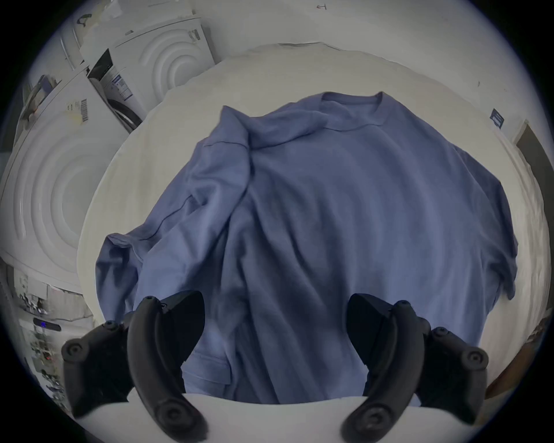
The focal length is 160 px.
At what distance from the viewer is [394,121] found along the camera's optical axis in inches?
5.74

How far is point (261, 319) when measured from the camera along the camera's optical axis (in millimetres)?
96

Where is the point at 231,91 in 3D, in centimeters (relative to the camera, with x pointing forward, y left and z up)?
(23.6, 8.6, 24.6)

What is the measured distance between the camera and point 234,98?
0.221m

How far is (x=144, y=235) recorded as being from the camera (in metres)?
0.136

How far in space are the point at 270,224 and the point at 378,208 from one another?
87 millimetres

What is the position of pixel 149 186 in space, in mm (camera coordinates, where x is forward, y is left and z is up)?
(178, 176, 49)

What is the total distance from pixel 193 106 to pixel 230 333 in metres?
0.365

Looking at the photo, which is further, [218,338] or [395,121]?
[395,121]

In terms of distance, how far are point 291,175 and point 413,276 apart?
128 mm

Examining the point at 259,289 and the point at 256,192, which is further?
the point at 256,192

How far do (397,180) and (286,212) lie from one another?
107mm

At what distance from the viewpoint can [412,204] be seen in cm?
11.1

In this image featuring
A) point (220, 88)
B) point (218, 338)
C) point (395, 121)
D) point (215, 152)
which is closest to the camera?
point (218, 338)

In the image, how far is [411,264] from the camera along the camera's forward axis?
3.81 inches

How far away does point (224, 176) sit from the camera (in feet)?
0.410

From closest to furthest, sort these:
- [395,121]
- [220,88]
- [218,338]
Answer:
[218,338] → [395,121] → [220,88]

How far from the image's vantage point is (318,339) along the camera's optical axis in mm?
91

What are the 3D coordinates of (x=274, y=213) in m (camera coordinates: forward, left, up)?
(0.124, 0.002, 0.006)

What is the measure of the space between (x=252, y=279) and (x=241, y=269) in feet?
0.037

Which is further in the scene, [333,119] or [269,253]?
[333,119]

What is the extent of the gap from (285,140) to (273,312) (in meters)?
0.145

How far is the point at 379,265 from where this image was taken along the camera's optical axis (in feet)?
0.331
